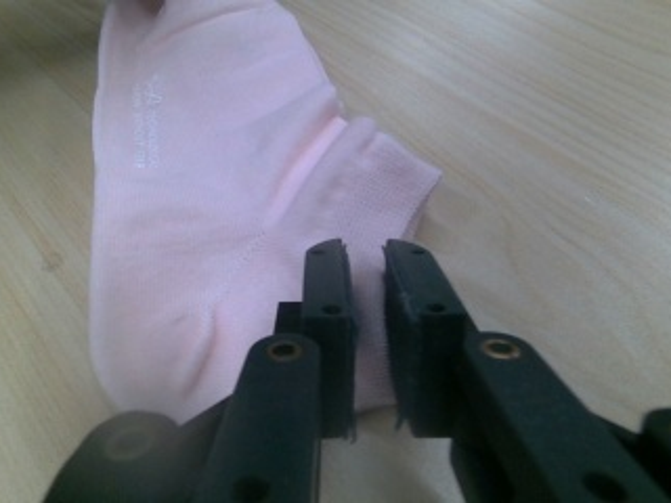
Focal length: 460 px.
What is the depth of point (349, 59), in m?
0.181
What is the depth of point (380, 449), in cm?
10.2
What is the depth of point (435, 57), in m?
0.180
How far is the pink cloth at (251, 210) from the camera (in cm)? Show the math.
Real span ≈ 8.8 cm
Endpoints: (94, 207), (415, 215)
Span in the image = √((415 − 94)² + (215 − 207)²) = 321 px
Distance from the camera = focal length × real span / span in the image = 460 × 8.8 / 321 = 12.6 cm
